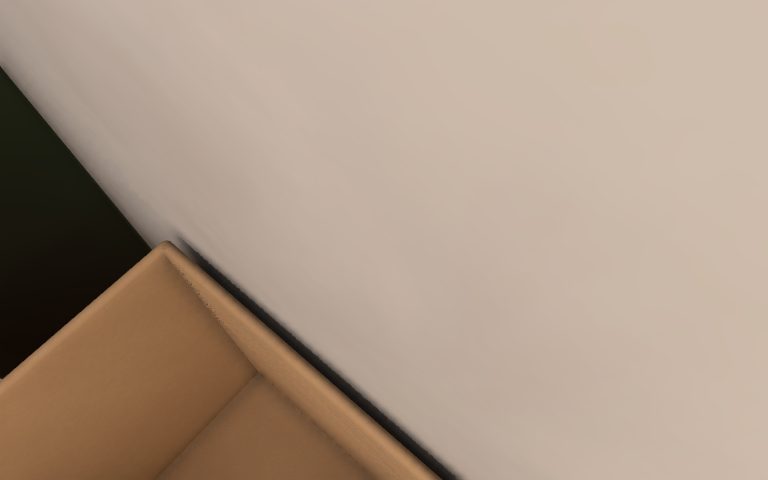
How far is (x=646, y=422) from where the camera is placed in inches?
9.01

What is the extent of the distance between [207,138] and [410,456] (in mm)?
446

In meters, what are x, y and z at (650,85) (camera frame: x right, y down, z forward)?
(0.056, -0.032, 0.118)

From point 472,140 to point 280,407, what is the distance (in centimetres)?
120.1

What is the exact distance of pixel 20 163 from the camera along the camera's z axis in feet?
3.048

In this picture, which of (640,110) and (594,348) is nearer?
(640,110)

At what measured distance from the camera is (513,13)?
5.07 inches

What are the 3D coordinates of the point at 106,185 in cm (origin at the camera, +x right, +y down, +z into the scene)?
(-49.4, -9.7, 100.5)

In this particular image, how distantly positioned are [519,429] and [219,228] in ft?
1.145

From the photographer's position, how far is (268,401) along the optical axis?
1.280 metres

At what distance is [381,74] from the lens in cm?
18.2

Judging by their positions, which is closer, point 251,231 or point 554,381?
point 554,381

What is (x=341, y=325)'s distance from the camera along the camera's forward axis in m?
0.495

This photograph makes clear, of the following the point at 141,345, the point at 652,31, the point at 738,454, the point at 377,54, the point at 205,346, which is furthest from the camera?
the point at 205,346

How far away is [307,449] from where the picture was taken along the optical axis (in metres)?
1.227

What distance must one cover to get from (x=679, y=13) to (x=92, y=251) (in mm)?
1253

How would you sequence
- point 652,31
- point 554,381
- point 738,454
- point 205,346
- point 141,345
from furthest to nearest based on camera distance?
point 205,346 > point 141,345 > point 554,381 > point 738,454 > point 652,31

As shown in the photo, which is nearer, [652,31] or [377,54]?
[652,31]

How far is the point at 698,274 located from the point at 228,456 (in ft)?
4.082

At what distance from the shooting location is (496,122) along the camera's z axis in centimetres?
16.0

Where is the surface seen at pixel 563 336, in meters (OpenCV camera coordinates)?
(0.071, 0.038, 0.225)

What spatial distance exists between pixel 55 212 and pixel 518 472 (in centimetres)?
95.9

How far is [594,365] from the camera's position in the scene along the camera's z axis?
224 millimetres
